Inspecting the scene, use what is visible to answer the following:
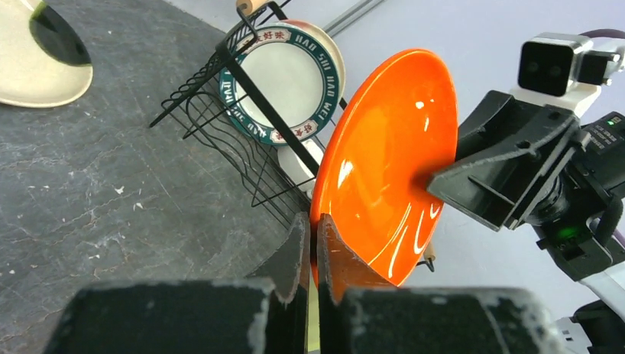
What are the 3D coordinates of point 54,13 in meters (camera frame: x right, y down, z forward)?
(-0.281, -0.178, 0.363)

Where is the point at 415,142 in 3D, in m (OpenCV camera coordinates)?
(0.065, -0.022, 0.207)

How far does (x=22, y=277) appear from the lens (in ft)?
0.83

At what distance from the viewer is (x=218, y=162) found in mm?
508

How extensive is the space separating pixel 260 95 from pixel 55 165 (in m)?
0.21

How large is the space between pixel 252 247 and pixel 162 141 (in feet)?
0.62

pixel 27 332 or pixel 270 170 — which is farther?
pixel 270 170

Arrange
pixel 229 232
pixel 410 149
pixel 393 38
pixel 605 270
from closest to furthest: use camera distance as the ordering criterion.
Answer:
pixel 410 149
pixel 605 270
pixel 229 232
pixel 393 38

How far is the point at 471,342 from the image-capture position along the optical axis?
0.097ft

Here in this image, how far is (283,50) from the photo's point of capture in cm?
53.3

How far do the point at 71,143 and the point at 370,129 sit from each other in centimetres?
31.2

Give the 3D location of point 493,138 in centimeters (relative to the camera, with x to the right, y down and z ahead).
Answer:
(14.5, -3.1, 26.0)

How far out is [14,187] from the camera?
0.28m

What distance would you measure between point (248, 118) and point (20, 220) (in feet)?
1.20

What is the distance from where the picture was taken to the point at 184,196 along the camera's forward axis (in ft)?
1.38

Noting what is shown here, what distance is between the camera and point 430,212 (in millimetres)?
231

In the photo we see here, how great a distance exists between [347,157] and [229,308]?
0.447 feet

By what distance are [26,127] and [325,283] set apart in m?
0.35

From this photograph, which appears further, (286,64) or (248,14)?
(286,64)

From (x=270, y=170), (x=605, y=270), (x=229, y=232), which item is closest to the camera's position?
(x=605, y=270)

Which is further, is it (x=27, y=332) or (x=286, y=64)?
(x=286, y=64)

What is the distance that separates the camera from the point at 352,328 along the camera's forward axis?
3.2cm

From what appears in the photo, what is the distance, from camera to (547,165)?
23.7 cm
